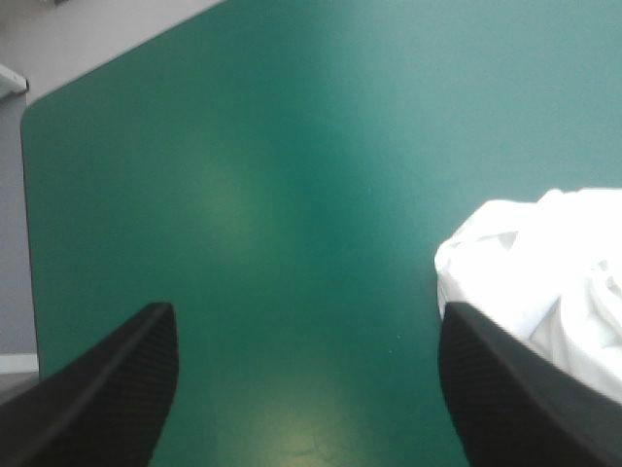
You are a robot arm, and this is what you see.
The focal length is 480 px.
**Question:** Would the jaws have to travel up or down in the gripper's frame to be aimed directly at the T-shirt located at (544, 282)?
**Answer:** down

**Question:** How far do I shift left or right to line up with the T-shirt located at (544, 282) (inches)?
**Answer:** right: 6.7 inches

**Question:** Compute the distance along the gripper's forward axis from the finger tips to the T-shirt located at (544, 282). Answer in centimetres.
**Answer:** approximately 20.1 centimetres

